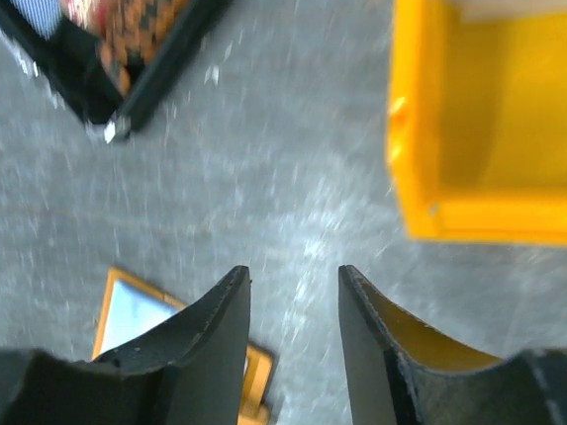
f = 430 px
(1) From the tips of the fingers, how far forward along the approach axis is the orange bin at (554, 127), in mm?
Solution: ~91mm
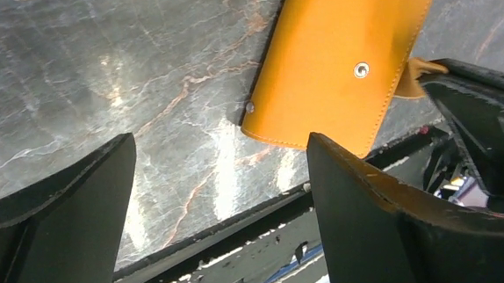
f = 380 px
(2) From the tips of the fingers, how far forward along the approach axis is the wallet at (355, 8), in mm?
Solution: ~74mm
